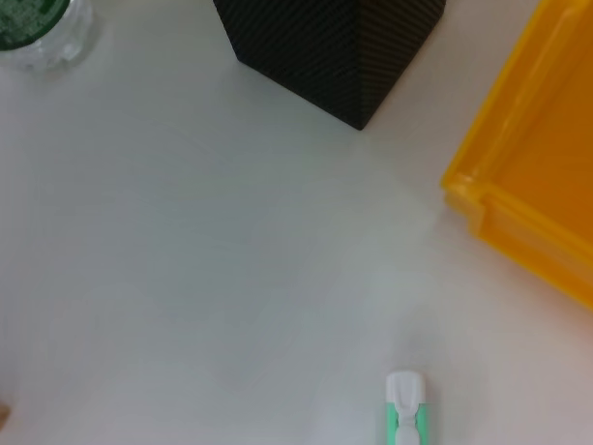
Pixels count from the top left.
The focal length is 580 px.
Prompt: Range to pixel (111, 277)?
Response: 26.1 cm

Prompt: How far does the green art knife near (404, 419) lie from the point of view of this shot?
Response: 22.1 cm

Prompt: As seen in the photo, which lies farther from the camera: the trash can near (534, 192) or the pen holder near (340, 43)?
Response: the trash can

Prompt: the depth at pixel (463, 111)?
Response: 26.0 cm

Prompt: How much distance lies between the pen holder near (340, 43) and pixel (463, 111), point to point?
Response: 8.4 cm

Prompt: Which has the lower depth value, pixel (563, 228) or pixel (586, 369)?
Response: pixel (563, 228)

